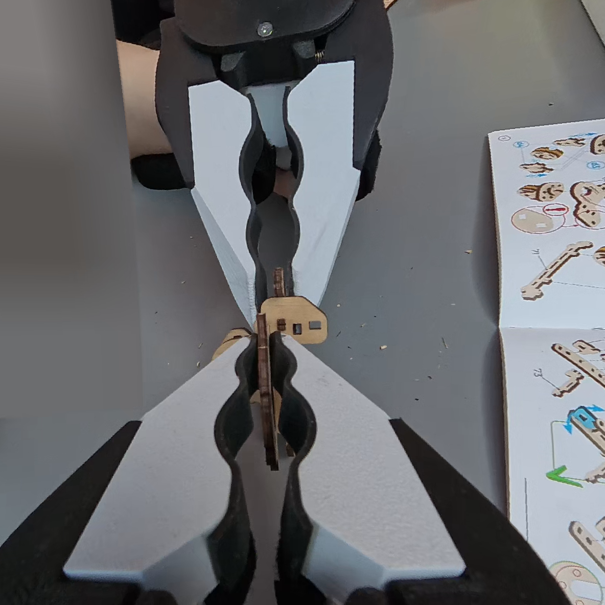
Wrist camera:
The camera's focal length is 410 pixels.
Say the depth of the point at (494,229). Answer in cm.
Around 23.5 cm.

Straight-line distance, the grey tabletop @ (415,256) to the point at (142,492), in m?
Around 0.194 m.

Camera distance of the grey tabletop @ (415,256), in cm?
Around 23.3 cm.

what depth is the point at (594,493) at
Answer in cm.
Around 13.8 cm.

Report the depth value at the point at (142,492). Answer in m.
Around 0.069 m.

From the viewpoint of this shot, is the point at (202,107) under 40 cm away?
Yes.

